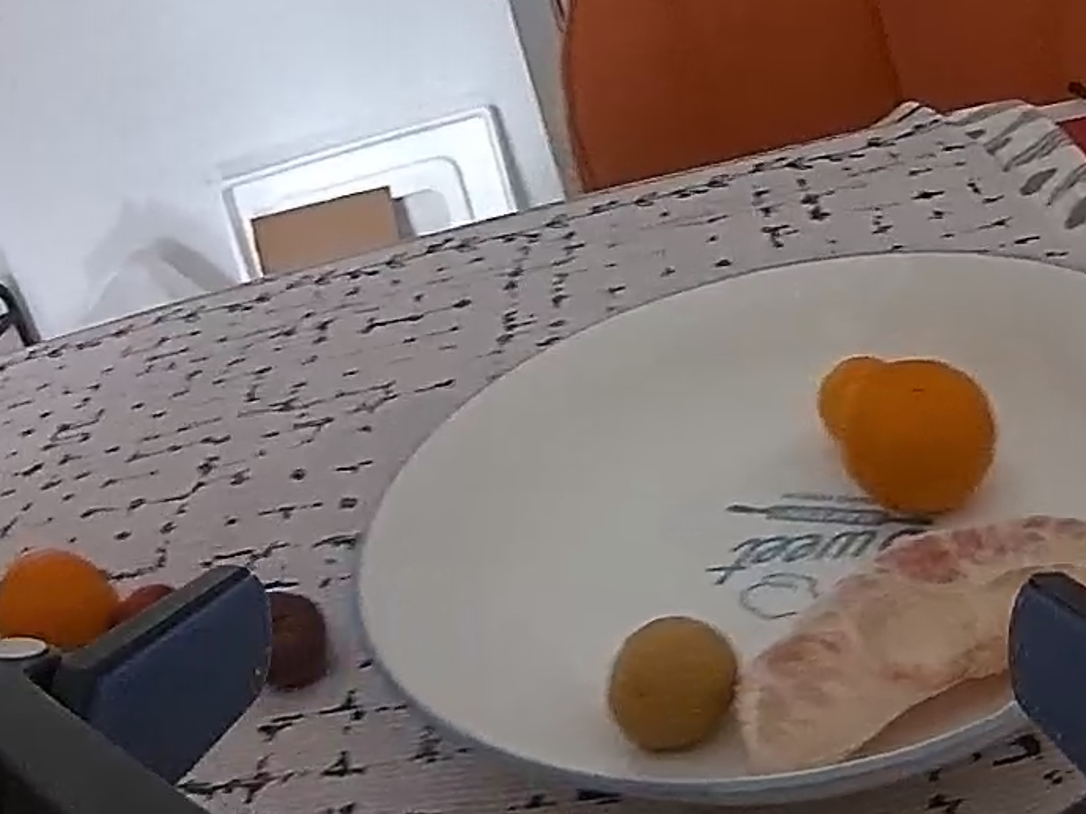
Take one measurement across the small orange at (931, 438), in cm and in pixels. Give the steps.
Real size ≈ 3.9 cm
Endpoints: (838, 438), (995, 438)
Size in the image = 995 - 838 = 157 px
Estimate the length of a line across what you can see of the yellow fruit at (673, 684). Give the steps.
Real size ≈ 2.6 cm
Endpoints: (608, 684), (735, 684)
Size in the image = 735 - 608 = 127 px
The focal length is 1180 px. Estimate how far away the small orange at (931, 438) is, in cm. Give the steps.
Depth = focal length * real size / size in the image = 1180 * 3.9 / 157 = 29.3 cm
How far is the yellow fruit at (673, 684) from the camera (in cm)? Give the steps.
Depth = focal length * real size / size in the image = 1180 * 2.6 / 127 = 24.2 cm
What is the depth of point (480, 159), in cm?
182.4
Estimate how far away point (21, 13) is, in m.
1.74
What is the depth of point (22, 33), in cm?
175.5
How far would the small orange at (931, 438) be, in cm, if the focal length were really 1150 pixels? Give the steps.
Depth = focal length * real size / size in the image = 1150 * 3.9 / 157 = 28.6 cm
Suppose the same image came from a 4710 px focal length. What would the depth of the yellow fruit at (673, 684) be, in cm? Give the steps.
Depth = focal length * real size / size in the image = 4710 * 2.6 / 127 = 96.4 cm
